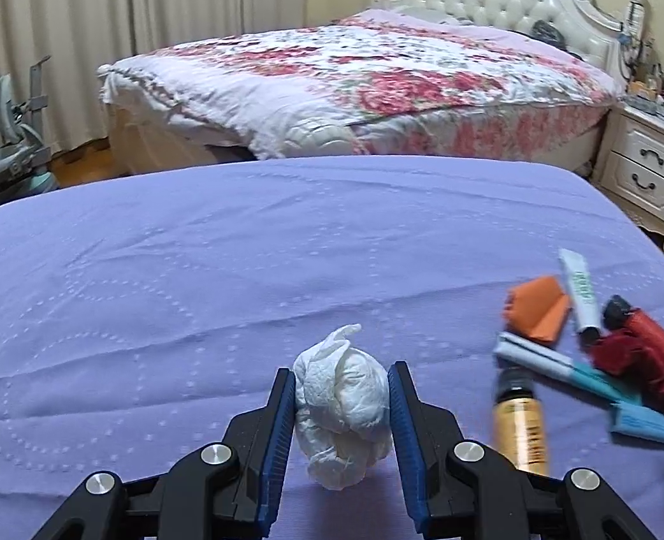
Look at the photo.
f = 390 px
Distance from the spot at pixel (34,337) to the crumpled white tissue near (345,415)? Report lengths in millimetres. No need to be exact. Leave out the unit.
222
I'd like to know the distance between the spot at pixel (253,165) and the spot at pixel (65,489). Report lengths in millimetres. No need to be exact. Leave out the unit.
330
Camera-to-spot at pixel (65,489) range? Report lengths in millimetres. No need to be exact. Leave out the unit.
127
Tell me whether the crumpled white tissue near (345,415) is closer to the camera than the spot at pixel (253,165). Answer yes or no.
yes
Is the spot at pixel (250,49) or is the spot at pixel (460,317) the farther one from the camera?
spot at pixel (250,49)
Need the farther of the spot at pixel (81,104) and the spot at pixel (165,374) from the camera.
spot at pixel (81,104)
